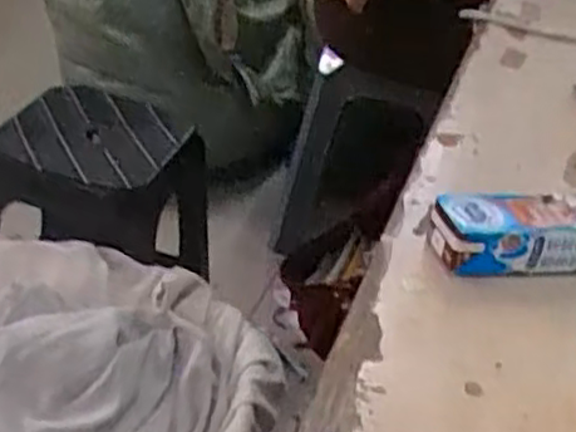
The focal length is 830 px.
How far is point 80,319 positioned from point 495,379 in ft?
2.088

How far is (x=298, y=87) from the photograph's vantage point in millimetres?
1921

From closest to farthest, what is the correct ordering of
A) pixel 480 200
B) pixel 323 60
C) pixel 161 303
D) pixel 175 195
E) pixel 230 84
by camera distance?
pixel 480 200 → pixel 161 303 → pixel 175 195 → pixel 323 60 → pixel 230 84

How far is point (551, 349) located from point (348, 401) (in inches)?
5.81

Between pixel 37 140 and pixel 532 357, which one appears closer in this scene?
pixel 532 357

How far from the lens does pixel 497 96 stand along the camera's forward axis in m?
0.818

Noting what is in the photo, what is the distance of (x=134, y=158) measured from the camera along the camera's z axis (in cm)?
122.4

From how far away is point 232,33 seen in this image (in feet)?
5.885

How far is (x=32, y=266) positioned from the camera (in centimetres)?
110.1

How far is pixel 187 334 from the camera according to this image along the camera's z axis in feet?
3.434

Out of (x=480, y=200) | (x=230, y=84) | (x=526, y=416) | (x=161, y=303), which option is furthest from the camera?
(x=230, y=84)

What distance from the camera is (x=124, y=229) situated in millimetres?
1190

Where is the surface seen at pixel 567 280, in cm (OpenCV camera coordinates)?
(20.1, 4.6, 60.3)

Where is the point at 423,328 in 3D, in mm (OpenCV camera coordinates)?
(89, 74, 549)

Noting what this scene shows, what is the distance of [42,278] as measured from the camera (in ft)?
3.529

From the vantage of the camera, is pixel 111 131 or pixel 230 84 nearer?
pixel 111 131

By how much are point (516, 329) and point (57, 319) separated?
0.629 meters

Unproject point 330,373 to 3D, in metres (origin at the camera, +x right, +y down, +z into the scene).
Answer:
(0.026, 0.097, 0.513)

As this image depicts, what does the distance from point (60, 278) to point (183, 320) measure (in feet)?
0.573

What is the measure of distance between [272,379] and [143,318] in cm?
18.2

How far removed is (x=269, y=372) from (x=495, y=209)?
0.518 m

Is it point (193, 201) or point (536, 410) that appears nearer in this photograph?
point (536, 410)

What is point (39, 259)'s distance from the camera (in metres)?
1.113
